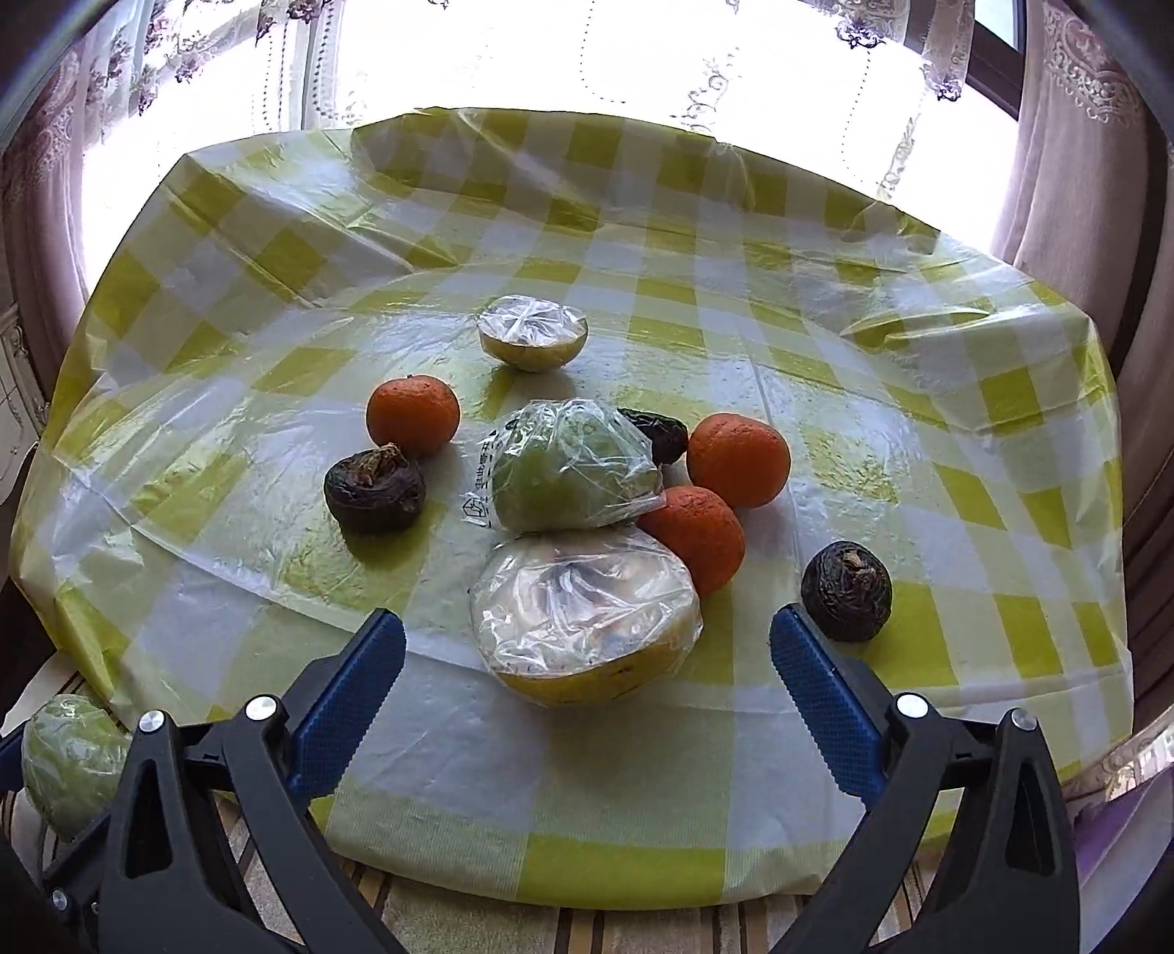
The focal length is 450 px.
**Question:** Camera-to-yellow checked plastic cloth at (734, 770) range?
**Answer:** 4.5 inches.

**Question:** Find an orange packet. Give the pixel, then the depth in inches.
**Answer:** The camera can't see the orange packet from here.

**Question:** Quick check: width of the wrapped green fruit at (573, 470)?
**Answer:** 2.3 inches.

